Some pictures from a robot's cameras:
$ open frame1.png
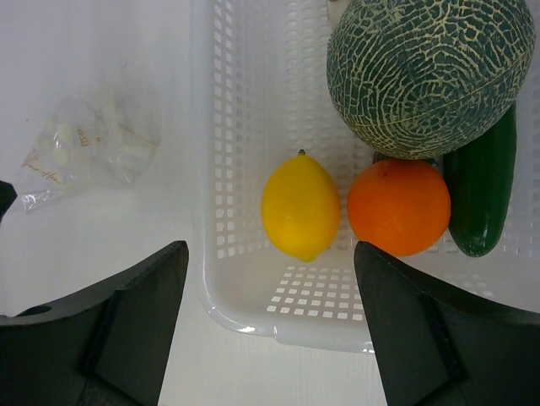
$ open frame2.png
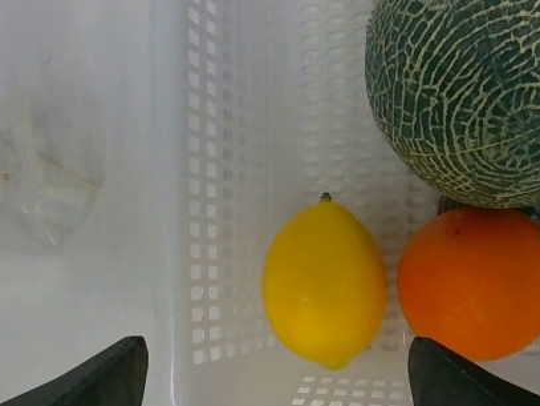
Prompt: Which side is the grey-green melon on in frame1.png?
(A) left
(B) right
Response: (B) right

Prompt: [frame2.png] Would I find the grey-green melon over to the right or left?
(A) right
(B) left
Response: (A) right

